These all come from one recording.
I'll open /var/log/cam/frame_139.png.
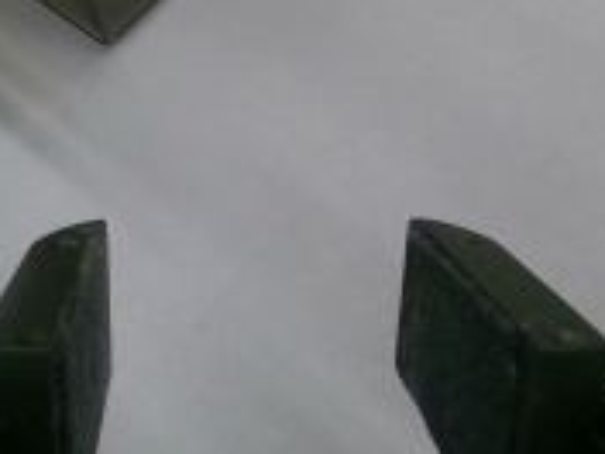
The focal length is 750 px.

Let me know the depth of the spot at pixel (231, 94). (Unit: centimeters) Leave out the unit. 19.4
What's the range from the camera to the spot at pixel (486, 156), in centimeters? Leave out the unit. 18.5
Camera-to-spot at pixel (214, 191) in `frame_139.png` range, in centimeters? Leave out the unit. 18.2
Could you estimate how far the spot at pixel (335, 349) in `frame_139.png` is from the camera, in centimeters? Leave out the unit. 16.6
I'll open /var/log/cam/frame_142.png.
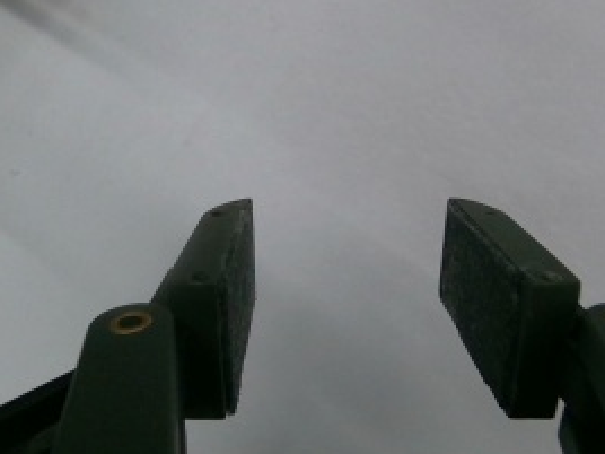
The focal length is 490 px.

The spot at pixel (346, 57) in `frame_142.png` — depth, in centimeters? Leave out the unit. 16.7
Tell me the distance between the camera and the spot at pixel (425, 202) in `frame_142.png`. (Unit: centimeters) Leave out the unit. 15.7
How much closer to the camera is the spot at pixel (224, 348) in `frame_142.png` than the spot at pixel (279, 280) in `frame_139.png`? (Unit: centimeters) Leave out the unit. 9.6
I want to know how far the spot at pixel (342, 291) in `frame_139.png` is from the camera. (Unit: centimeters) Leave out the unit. 17.1
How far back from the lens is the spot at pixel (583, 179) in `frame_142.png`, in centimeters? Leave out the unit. 15.0
